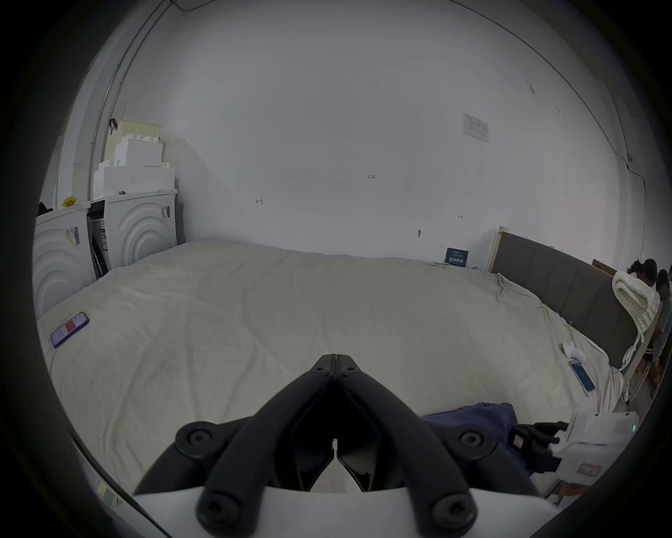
Q: Determine the additional camera distance of pixel <199, 177> over pixel <359, 352>.
A: approx. 64.0 centimetres
Q: Determine the additional camera distance of pixel <351, 157> over pixel <326, 280>.
A: approx. 27.6 centimetres
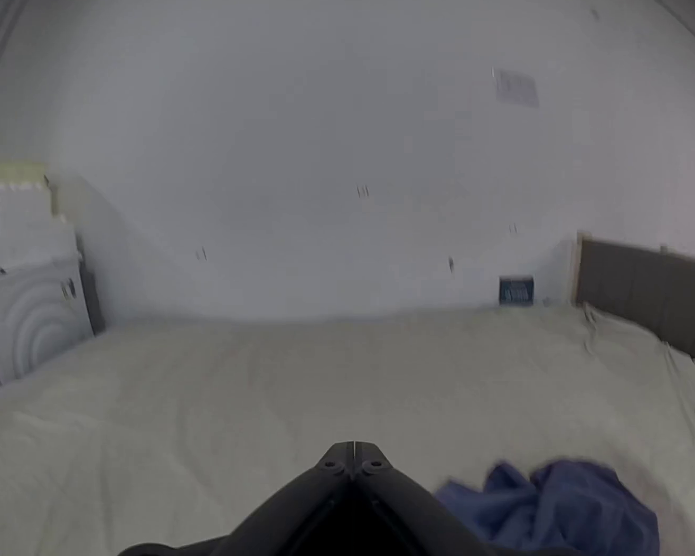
Q: Determine the additional camera distance of pixel <207, 217> over pixel <235, 464>.
A: approx. 72.8 centimetres
